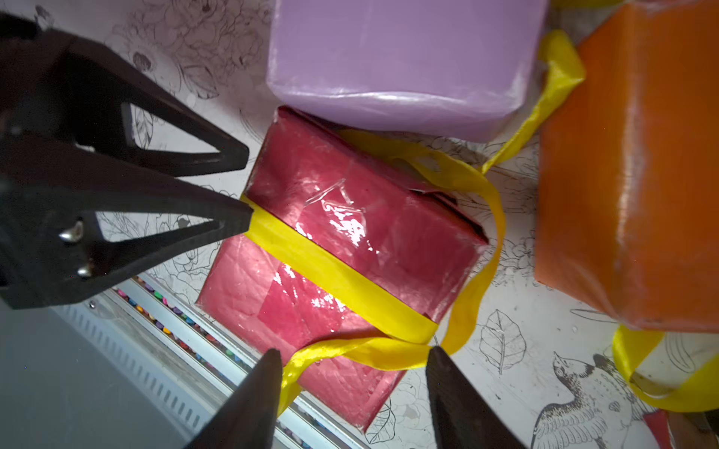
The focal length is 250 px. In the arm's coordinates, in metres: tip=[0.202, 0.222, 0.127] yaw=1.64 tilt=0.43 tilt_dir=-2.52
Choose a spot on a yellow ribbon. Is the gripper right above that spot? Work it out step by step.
Yellow ribbon: pixel (337, 283)
Going straight down, the gripper lands at: (374, 309)
Error right in the image ≈ -0.020 m
Error up in the image ≈ 0.011 m
Image right, in the arm's axes = (cos(yaw), sin(yaw)) = (cos(1.64), sin(1.64)) = (-0.069, 0.998)
Image up, in the arm's axes = (-sin(yaw), cos(yaw)) = (-0.998, -0.069)
Move = error right × image right + error up × image up = -0.020 × (-0.069, 0.998) + 0.011 × (-0.998, -0.069) = (-0.010, -0.021) m
New position = tip + move = (0.202, 0.222) + (-0.010, -0.021) = (0.192, 0.201) m
Distance to move = √((-0.010)² + (-0.021)²) = 0.023 m
Lined up (within 0.02 m)? 0.023 ≥ 0.02, so no
